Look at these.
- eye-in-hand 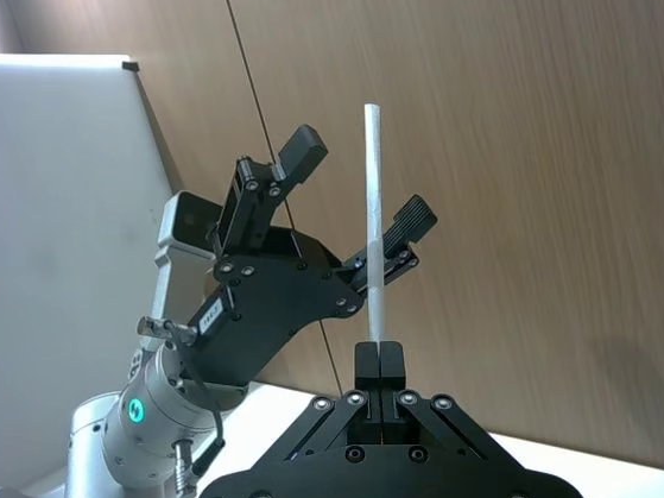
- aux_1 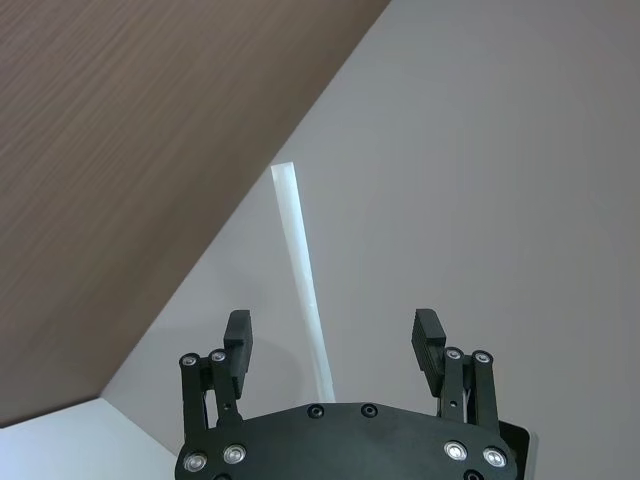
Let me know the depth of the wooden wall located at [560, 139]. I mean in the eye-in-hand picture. 40.9 centimeters
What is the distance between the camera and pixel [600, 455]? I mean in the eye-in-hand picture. 47.1 centimeters
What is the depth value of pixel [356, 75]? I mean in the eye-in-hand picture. 55.2 centimeters
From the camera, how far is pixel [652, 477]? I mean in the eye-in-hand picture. 42.4 centimeters
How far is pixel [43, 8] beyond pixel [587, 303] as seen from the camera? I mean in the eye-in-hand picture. 76.4 centimeters
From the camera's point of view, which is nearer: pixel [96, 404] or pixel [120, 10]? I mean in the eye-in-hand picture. Pixel [96, 404]
